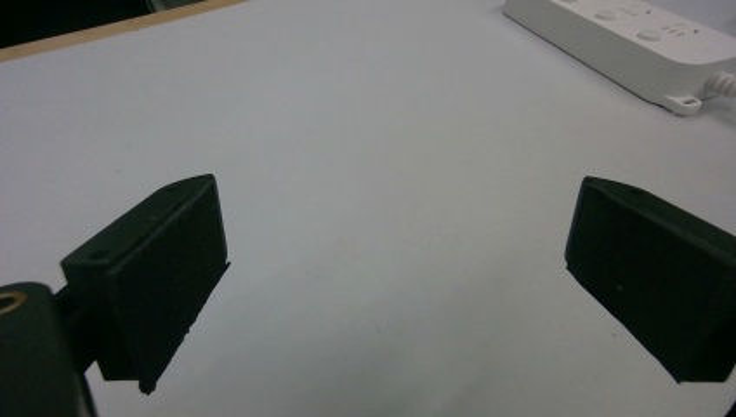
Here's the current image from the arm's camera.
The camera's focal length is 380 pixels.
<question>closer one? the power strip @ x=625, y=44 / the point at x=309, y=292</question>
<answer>The point at x=309, y=292</answer>
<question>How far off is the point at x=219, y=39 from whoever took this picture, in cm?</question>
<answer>37.5 centimetres</answer>
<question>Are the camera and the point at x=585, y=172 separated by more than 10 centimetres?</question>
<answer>Yes</answer>
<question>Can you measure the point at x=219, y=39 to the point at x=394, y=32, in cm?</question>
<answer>17.5 centimetres</answer>
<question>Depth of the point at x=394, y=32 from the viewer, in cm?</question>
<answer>37.2 centimetres</answer>
